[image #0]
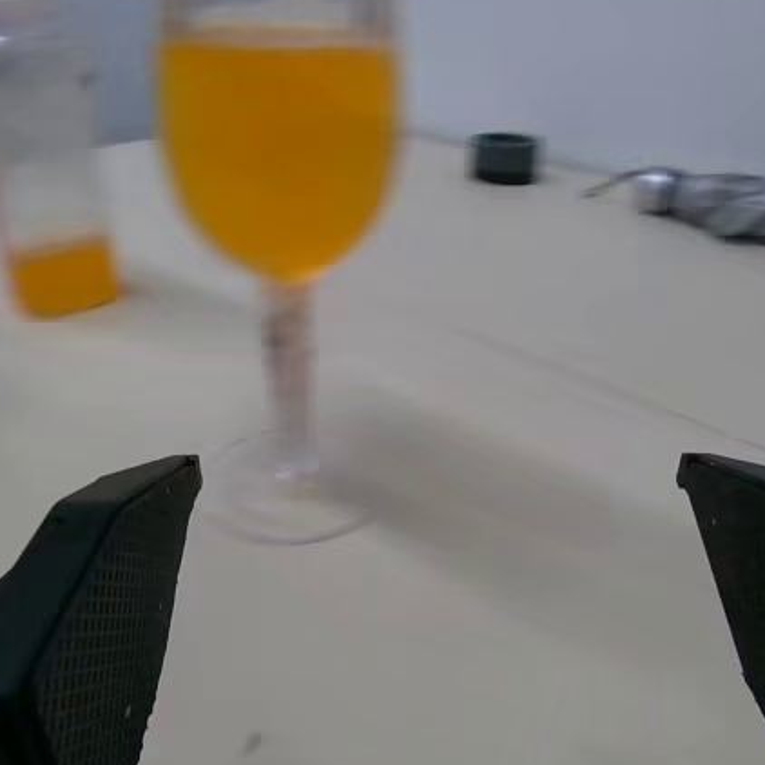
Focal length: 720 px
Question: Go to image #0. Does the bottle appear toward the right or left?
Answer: left

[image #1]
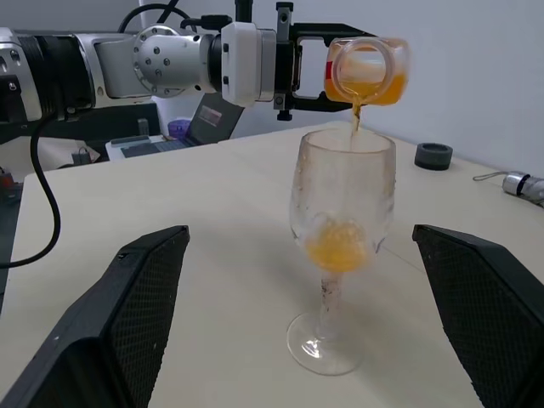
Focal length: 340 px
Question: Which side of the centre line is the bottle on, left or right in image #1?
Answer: right

